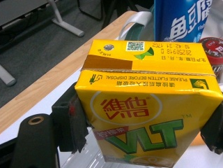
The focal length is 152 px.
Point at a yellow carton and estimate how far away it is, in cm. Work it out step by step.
Location: (146, 105)
Opposite edges: (81, 101), (218, 106)
Size in the image = √((218 - 81)² + (106 - 101)²) = 137 px
Physical size ≈ 6.8 cm
Distance from the camera = focal length · physical size / size in the image = 152 · 6.8 / 137 = 7.5 cm
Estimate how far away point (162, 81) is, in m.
0.07
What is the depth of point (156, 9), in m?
0.17
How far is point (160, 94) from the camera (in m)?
0.07
